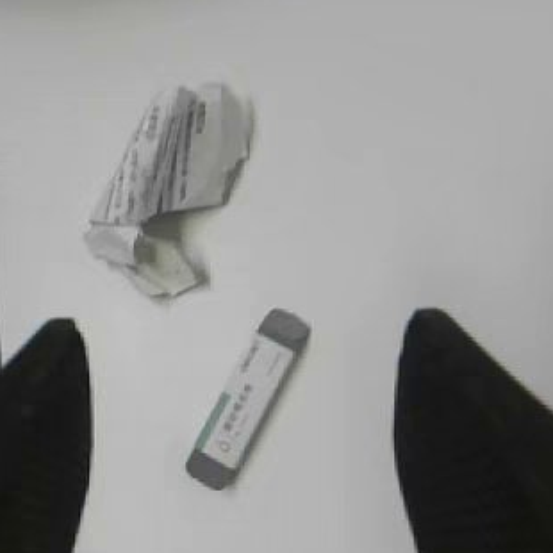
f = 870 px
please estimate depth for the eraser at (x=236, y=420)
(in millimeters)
It's about 294 mm away.

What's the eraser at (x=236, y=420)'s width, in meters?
roughly 0.017 m

